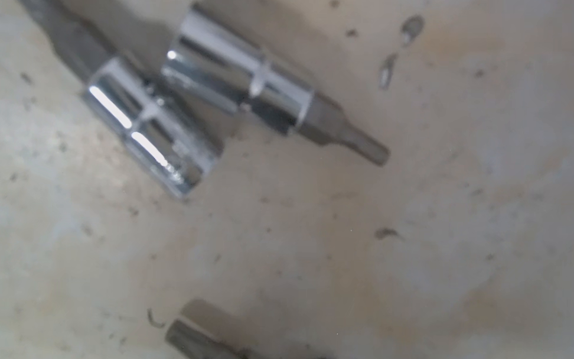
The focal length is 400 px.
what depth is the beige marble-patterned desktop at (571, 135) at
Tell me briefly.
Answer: Approximately 2.8in.
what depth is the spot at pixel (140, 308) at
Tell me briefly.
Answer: Approximately 3.3in.
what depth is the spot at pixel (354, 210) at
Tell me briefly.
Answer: Approximately 2.9in.
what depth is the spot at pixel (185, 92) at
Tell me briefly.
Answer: Approximately 2.5in.
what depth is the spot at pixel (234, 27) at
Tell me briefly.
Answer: Approximately 2.3in.
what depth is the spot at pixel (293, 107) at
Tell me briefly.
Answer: Approximately 2.4in.
